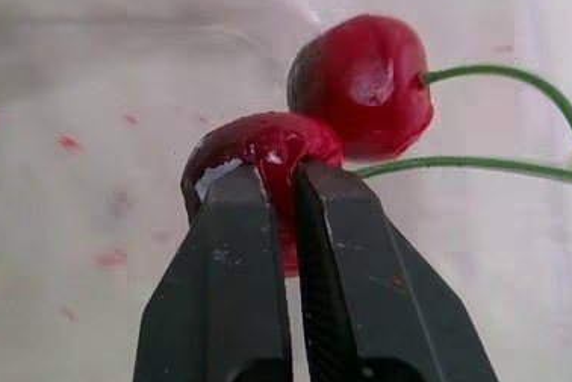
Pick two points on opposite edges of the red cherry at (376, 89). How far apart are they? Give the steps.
Actual span ≈ 2.6 cm
Edge pixels: (317, 39), (424, 129)
Apparent span = √((424 − 317)² + (129 − 39)²) = 140 px
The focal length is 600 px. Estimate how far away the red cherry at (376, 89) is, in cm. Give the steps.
Distance = focal length × actual span ÷ apparent span = 600 × 2.6 ÷ 140 = 11.1 cm
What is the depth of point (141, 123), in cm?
16.0
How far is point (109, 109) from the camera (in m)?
0.159
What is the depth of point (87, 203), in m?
0.155
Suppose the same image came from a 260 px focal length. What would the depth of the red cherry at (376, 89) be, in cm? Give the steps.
Distance = focal length × actual span ÷ apparent span = 260 × 2.6 ÷ 140 = 4.8 cm
